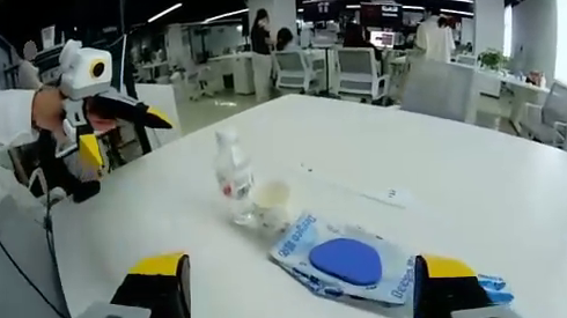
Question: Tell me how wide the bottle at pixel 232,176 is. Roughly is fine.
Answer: 2 inches.

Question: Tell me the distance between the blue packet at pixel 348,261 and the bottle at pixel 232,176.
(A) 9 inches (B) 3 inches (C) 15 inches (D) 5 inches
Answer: A

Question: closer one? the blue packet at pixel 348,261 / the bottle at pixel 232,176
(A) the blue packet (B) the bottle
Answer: A

